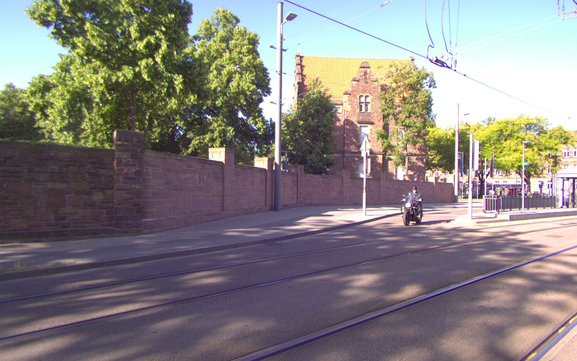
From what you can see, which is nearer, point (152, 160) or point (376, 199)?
point (152, 160)

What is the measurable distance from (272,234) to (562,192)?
30.3 m

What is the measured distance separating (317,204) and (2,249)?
1660 centimetres

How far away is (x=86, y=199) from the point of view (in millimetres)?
8284

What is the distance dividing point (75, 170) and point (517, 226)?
15691 mm

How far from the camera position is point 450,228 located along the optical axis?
40.8 ft

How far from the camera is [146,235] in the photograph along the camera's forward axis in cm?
858

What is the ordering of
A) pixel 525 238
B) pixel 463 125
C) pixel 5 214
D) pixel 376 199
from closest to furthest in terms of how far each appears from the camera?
pixel 5 214, pixel 525 238, pixel 376 199, pixel 463 125

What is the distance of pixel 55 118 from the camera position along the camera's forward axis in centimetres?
1448

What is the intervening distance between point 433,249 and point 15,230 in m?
9.98

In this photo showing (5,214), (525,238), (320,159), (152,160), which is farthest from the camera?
(320,159)

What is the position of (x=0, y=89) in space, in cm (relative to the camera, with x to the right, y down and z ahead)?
(-5279, -1599, 5869)

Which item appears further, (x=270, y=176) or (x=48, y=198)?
(x=270, y=176)

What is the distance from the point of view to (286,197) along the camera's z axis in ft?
64.4

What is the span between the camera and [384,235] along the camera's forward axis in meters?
10.5

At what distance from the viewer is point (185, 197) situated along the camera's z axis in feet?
35.6

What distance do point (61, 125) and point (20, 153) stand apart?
806 cm

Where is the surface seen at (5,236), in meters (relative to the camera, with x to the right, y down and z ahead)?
(-6.51, 1.24, 7.30)

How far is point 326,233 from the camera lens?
10.5 meters

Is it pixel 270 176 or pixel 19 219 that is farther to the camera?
pixel 270 176

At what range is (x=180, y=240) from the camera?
7.96 metres

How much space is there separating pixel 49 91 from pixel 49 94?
18 cm

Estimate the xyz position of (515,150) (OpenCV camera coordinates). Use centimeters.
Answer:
(3194, -400, 4668)
